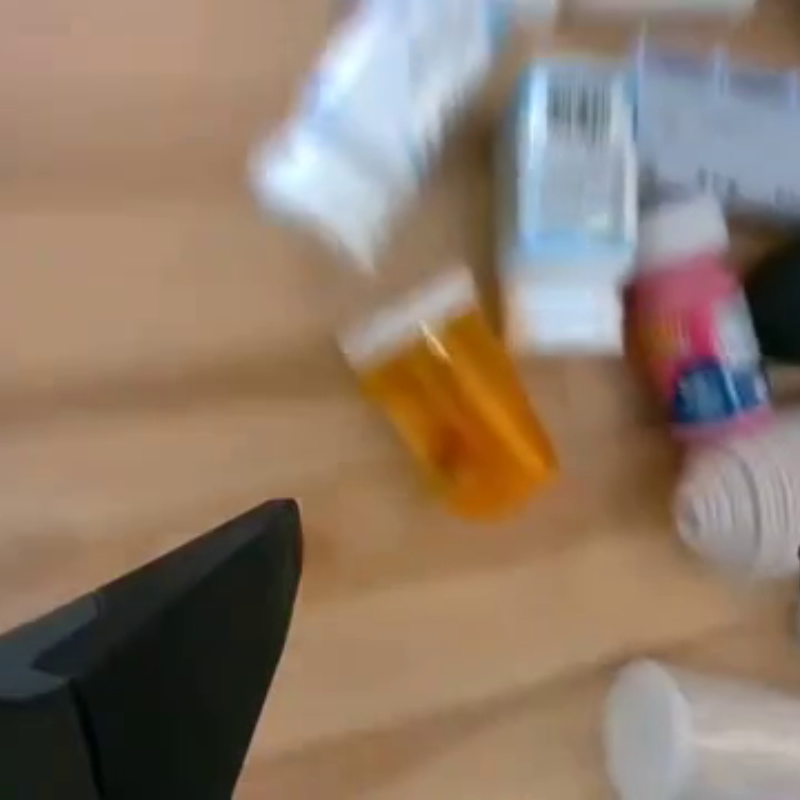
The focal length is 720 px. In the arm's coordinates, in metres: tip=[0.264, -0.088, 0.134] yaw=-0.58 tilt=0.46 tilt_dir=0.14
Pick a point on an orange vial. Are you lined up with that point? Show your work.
Orange vial: at (445, 416)
Where the gripper would land: (372, 446)
Gap right in the picture ≈ 0.015 m
Gap up in the picture ≈ 0.011 m
Picture right, in the arm's axes = (cos(yaw), sin(yaw)) = (cos(-0.58), sin(-0.58)) = (0.836, -0.548)
Picture up, in the arm's axes = (-sin(yaw), cos(yaw)) = (0.548, 0.836)
Move = gap right * picture right + gap up * picture up = 0.015 * (0.836, -0.548) + 0.011 * (0.548, 0.836) = (0.019, 0.001) m
New position = tip + move = (0.264, -0.088) + (0.019, 0.001) = (0.283, -0.087) m
Distance to move = sqrt(0.019^2 + 0.001^2) = 0.019 m
Lined up (within 0.02 m)? 0.019 < 0.02, so yes
